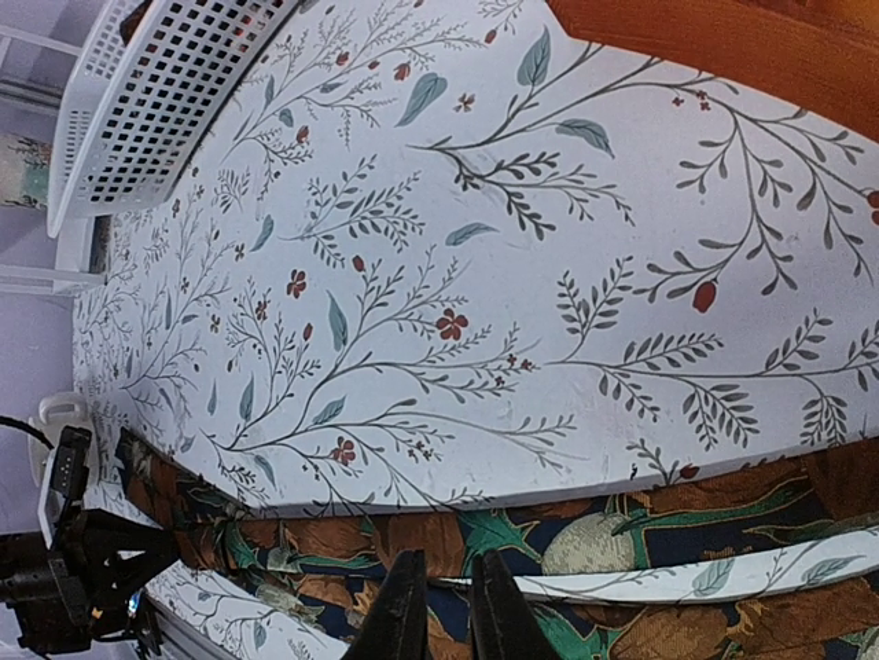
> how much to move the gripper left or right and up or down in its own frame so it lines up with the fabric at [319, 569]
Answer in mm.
Left 65 mm, then down 122 mm
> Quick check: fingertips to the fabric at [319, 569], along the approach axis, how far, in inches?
3.2 in
